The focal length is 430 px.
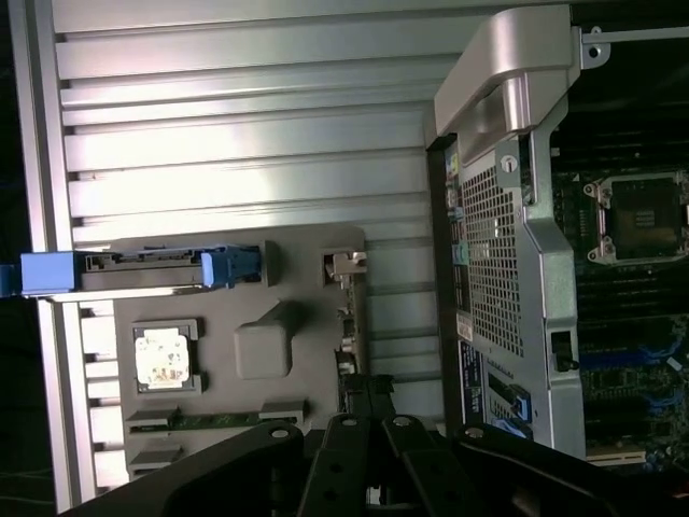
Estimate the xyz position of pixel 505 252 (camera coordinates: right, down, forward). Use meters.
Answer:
(0.094, -0.007, 0.246)

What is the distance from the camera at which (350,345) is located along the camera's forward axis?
297mm

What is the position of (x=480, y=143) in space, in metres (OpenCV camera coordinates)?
(0.094, -0.082, 0.288)

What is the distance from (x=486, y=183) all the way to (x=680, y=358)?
0.831 feet

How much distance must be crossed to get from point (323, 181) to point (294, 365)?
16.2 centimetres

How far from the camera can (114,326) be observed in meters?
0.364

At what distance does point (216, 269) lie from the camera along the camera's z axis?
0.209m

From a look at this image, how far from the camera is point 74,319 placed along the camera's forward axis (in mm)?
369

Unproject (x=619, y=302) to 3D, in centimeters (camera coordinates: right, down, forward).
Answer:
(23.4, 3.2, 35.5)

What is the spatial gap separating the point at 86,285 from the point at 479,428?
0.201 m

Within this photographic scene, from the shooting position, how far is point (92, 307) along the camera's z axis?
0.371 meters

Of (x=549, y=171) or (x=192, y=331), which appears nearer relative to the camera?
(x=549, y=171)

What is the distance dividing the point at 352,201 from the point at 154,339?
0.665ft

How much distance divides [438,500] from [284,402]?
1.021 feet

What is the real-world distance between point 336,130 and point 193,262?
20.3cm

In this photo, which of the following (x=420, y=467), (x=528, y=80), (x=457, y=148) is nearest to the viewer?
(x=420, y=467)

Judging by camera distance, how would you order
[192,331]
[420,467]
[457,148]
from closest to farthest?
[420,467] < [457,148] < [192,331]

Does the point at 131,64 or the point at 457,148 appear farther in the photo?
the point at 131,64

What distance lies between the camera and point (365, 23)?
1.195 feet

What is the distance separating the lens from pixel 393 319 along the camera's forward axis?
0.373 metres

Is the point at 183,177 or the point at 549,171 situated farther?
the point at 183,177

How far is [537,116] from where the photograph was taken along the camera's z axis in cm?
20.6

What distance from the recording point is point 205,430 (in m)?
0.338
